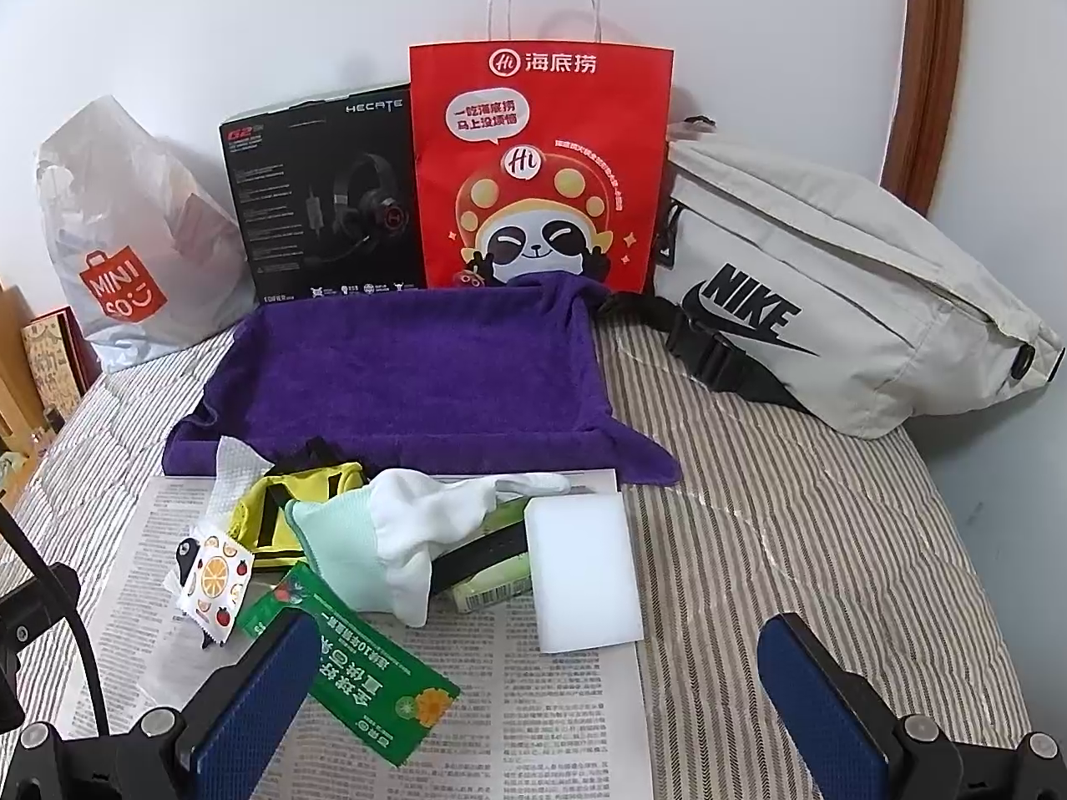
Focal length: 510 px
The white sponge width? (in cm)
5.3
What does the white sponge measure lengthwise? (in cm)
8.1
